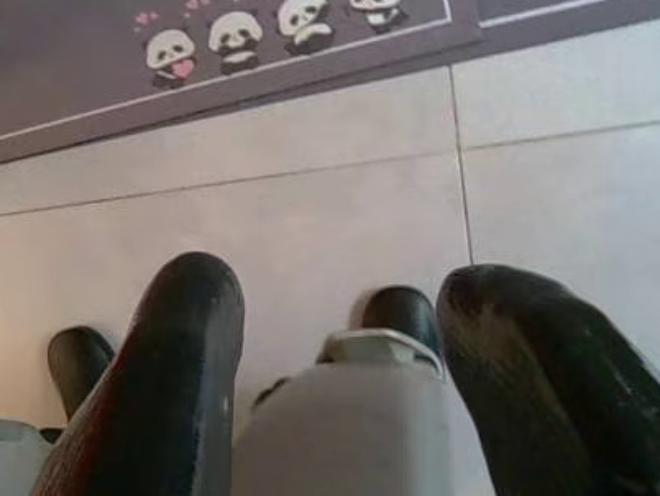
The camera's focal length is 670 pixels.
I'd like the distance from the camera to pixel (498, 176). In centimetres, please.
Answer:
Approx. 59.4 centimetres.
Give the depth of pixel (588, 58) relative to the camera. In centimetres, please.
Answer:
Approx. 58.3 centimetres.
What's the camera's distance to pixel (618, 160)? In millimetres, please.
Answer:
Approx. 582 millimetres.
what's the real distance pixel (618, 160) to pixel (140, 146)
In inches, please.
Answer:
Approx. 17.1 inches.
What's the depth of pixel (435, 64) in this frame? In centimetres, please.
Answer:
Approx. 59.8 centimetres.
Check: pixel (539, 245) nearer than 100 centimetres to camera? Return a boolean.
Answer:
True
